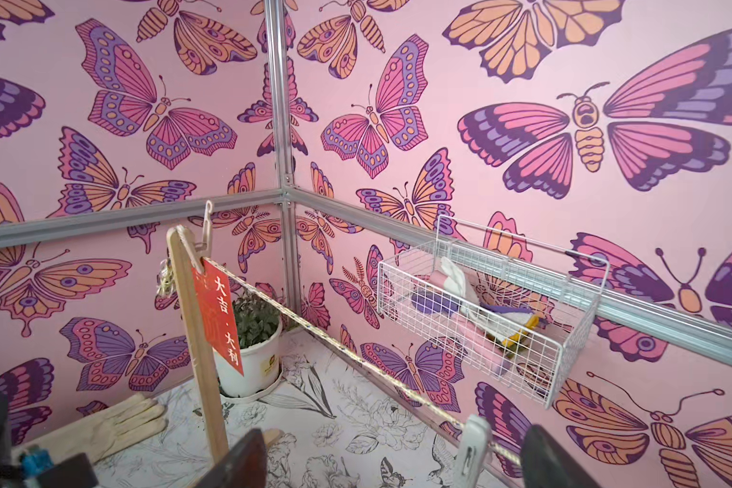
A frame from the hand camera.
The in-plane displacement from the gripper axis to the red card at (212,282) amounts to 208 mm to the left and 95 mm down.
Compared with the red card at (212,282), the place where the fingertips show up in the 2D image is lower.
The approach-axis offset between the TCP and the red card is 253 mm.
